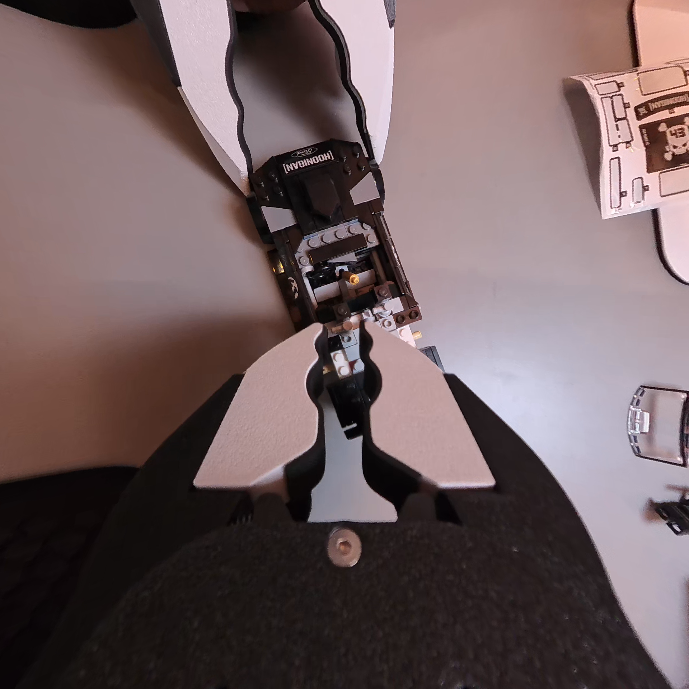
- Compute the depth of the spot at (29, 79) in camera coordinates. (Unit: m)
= 0.177
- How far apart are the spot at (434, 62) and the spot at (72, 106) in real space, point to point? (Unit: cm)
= 23.5
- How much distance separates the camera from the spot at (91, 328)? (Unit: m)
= 0.174
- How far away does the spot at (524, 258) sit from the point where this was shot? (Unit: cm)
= 19.7
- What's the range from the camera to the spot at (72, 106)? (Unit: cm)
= 17.8
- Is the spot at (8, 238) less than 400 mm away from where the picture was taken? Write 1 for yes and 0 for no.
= 1
